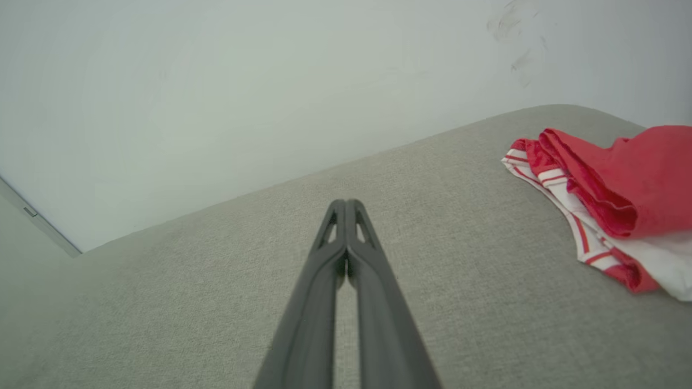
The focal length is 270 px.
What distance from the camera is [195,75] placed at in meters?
0.60

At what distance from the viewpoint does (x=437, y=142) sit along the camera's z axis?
0.43 m

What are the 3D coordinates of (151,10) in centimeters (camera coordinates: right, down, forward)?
(-40.1, -38.0, 53.3)

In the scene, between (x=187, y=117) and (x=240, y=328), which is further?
(x=187, y=117)

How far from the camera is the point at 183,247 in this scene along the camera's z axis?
0.41 meters

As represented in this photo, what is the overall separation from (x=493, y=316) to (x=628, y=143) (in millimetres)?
197

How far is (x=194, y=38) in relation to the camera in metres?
0.56

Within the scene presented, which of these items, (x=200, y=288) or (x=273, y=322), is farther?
(x=200, y=288)

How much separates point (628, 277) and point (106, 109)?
944 mm

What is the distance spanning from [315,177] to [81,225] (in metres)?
0.89

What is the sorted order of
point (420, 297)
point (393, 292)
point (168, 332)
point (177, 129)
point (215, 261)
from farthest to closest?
point (177, 129) → point (215, 261) → point (168, 332) → point (420, 297) → point (393, 292)

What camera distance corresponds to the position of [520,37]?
1.791 ft

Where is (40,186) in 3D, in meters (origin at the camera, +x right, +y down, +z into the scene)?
(-0.917, -0.024, 0.763)

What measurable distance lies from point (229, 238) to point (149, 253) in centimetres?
17.5

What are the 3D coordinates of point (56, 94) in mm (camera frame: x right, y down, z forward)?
(-710, -246, 622)

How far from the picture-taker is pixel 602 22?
1.727 feet

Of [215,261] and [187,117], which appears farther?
[187,117]

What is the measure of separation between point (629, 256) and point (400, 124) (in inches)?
20.22

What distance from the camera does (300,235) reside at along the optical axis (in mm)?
328

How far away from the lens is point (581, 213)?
0.21 meters

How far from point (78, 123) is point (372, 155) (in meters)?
0.76

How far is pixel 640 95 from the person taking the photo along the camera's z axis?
1.949 feet

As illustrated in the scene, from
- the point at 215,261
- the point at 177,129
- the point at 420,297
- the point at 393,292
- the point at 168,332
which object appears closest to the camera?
the point at 393,292
